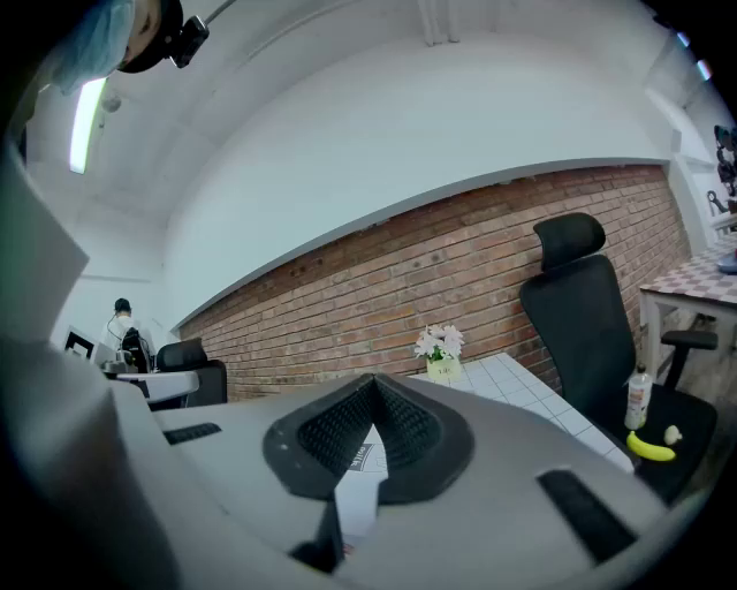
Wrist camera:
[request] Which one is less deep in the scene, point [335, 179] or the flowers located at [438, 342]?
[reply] The flowers located at [438, 342].
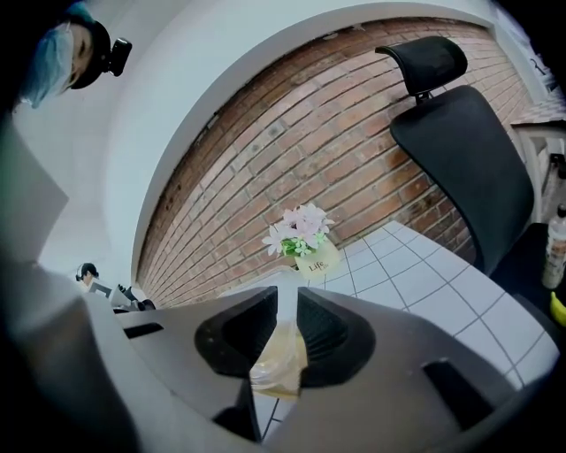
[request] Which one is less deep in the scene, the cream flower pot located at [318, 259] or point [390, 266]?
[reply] Point [390, 266].
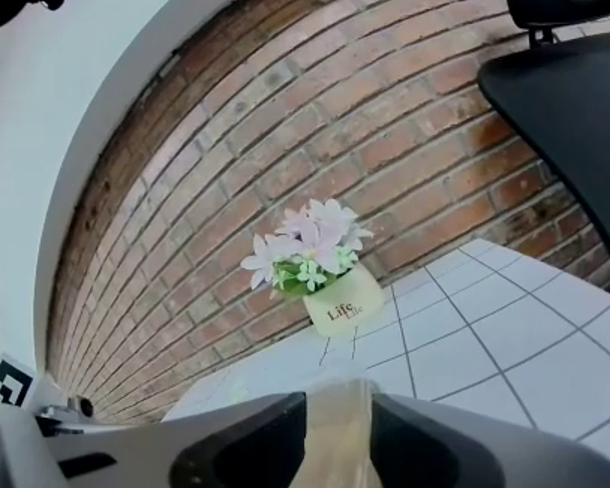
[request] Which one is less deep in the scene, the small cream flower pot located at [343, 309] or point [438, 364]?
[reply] Point [438, 364].
